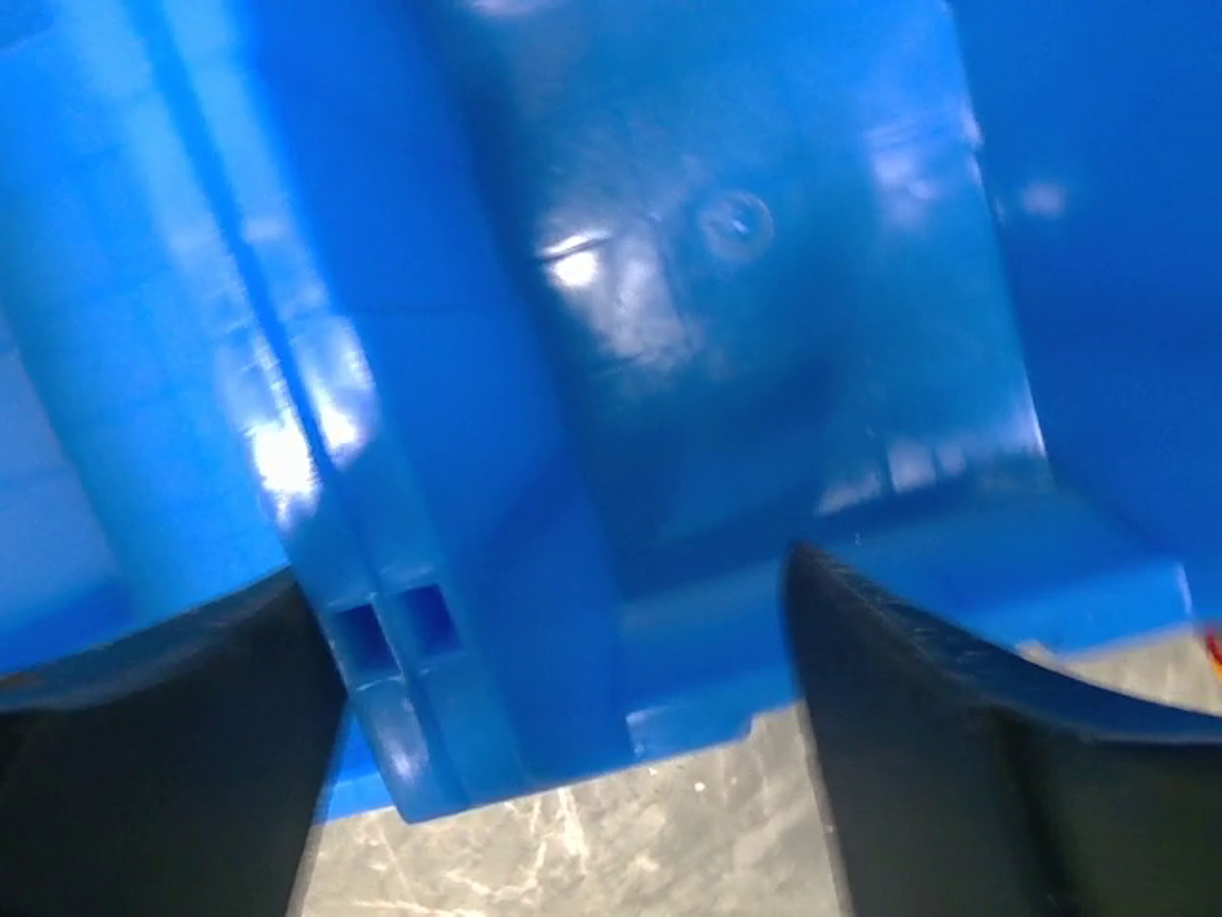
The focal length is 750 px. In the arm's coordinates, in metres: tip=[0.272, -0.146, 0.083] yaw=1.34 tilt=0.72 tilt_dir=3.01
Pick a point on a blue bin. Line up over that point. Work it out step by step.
Blue bin: pixel (642, 348)
Where the gripper would land: (609, 487)
Offset right in the picture ≈ 0.008 m
Offset up in the picture ≈ 0.040 m
Picture right, in the arm's axes = (cos(yaw), sin(yaw)) = (cos(1.34), sin(1.34)) = (0.229, 0.973)
Picture up, in the arm's axes = (-sin(yaw), cos(yaw)) = (-0.973, 0.229)
Move = offset right · picture right + offset up · picture up = 0.008 · (0.229, 0.973) + 0.040 · (-0.973, 0.229) = (-0.037, 0.017) m
Goal = tip + move = (0.272, -0.146) + (-0.037, 0.017) = (0.235, -0.129) m
Distance to move = √((-0.037)² + 0.017²) = 0.041 m
Lined up before the move (within 0.02 m)? 0.041 ≥ 0.02, so no
